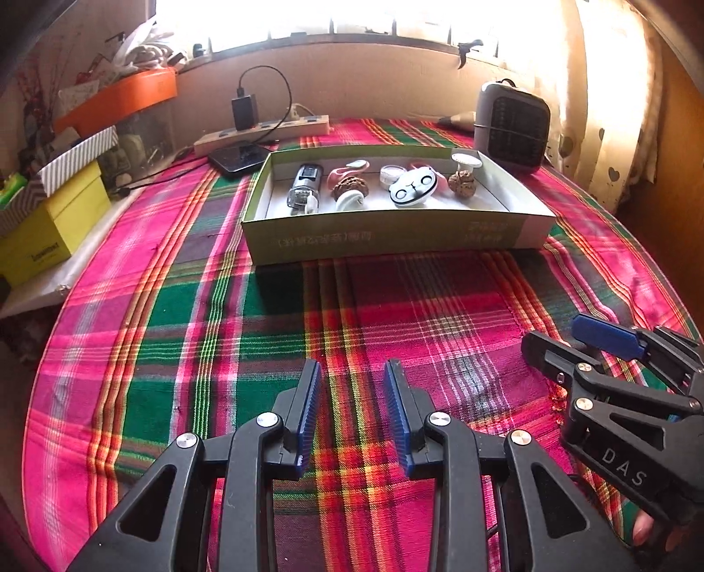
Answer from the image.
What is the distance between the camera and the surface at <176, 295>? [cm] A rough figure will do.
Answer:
Its depth is about 16 cm.
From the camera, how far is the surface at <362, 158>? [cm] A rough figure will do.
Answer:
26 cm from the camera.
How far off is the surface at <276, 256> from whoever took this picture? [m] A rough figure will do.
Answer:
It's roughly 0.17 m from the lens.
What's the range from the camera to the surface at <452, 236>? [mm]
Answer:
Depth: 177 mm.
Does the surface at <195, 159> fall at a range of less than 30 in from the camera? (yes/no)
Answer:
yes
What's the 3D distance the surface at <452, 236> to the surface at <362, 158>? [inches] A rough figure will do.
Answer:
It's about 6 in.
